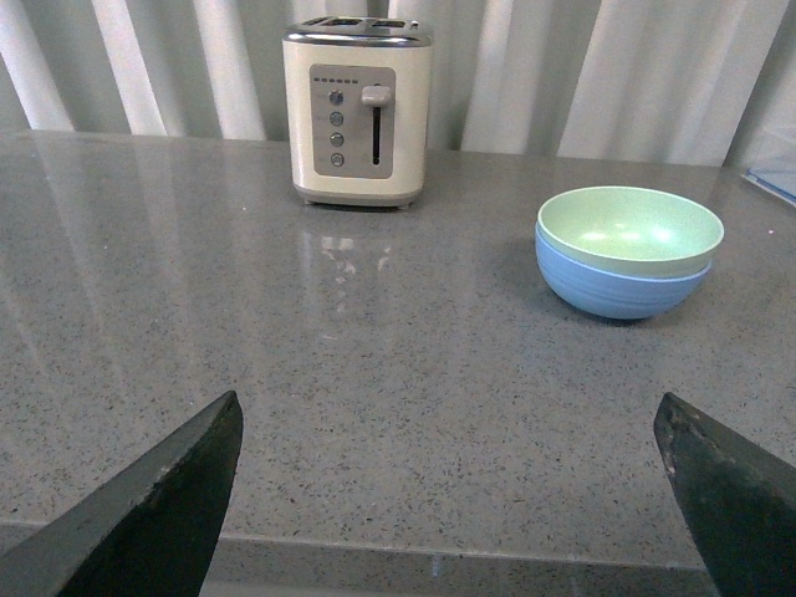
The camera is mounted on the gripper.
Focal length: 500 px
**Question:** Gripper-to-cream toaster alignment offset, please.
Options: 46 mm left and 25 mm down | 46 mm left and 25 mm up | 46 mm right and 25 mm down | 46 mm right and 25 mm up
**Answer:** 46 mm left and 25 mm up

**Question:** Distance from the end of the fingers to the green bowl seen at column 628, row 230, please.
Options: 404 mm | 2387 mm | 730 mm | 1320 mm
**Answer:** 404 mm

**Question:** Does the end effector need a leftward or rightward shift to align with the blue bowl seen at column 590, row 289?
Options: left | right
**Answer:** right

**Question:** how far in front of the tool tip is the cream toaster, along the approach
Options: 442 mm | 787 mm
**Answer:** 442 mm

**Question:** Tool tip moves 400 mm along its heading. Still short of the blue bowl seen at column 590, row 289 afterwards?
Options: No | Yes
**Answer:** No

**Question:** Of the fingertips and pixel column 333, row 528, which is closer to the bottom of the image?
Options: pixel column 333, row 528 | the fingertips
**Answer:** pixel column 333, row 528

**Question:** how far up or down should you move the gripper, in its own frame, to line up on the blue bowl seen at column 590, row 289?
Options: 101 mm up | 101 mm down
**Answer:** 101 mm down

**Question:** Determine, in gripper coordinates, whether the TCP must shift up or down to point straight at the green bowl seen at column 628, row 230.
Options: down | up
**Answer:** down

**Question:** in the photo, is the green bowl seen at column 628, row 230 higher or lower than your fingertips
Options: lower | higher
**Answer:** higher

